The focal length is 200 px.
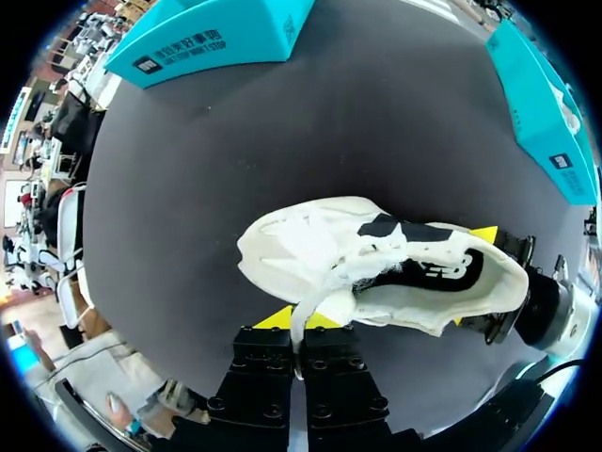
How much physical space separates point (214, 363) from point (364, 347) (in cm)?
24.7

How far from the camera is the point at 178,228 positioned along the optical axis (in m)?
0.255

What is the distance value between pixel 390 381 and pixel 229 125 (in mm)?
445

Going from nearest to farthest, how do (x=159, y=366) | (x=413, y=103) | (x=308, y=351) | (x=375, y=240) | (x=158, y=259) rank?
(x=308, y=351), (x=375, y=240), (x=413, y=103), (x=158, y=259), (x=159, y=366)

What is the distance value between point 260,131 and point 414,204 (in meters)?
0.208

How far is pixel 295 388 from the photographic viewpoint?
23.9 centimetres

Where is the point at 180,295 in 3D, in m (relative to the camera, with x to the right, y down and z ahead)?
(-0.189, 0.102, 0.264)

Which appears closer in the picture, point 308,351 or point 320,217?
point 308,351

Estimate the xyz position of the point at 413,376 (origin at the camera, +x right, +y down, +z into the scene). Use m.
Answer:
(0.181, 0.230, 0.213)

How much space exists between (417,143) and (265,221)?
201 mm

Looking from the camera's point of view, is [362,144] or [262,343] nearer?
[262,343]

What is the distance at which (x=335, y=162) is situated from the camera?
0.215 metres

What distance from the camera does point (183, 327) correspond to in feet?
0.884

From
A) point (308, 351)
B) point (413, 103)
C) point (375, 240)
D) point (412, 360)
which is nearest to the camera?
point (308, 351)

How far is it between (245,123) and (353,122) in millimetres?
136

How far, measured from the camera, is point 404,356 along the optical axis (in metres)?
0.214

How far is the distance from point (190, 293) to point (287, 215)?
8.22 inches

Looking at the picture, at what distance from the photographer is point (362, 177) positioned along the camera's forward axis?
21.1 centimetres

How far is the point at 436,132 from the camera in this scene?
0.621ft

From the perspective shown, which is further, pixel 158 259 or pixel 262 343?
pixel 158 259

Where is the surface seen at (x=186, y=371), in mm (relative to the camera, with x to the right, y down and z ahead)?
(-230, 288, 283)

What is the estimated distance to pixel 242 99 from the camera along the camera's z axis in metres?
0.226

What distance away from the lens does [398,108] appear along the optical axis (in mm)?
196
